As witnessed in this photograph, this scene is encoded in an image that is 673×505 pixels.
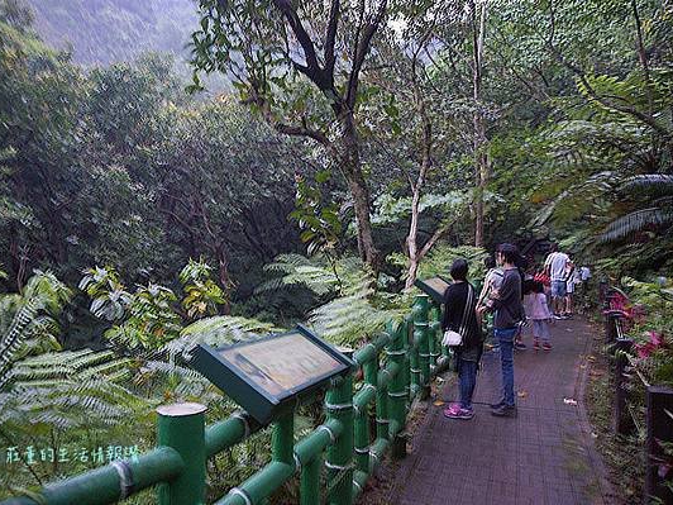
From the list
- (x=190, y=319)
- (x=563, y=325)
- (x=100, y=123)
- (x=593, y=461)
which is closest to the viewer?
(x=593, y=461)

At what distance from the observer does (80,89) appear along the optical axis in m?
10.6

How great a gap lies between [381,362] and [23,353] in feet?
8.29

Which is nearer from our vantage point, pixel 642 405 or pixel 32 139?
pixel 642 405

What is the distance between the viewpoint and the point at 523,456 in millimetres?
3586

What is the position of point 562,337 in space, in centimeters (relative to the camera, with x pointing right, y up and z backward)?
(336, -126, -762)

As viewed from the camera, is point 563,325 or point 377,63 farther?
point 563,325

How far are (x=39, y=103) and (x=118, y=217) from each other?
2538 mm

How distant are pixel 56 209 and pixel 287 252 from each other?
6.67 meters

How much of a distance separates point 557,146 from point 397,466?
465cm

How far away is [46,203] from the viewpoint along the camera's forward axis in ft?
32.8

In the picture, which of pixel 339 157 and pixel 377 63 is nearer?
pixel 339 157

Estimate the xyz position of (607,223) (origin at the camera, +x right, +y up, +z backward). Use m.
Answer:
(3.24, 0.35, -6.09)

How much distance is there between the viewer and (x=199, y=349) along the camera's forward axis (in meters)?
1.54

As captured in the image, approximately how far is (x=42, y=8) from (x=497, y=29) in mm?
9940

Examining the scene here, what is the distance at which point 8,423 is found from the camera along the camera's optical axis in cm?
140

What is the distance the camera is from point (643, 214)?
18.5ft

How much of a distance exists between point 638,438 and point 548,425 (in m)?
0.73

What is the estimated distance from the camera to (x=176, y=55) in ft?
50.2

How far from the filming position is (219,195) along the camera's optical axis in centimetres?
1321

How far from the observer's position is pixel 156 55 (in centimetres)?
1383

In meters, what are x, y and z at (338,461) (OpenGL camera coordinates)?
(0.01, -0.99, -2.44)

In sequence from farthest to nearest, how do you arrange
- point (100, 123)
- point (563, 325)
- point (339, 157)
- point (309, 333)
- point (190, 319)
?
point (100, 123), point (563, 325), point (190, 319), point (339, 157), point (309, 333)
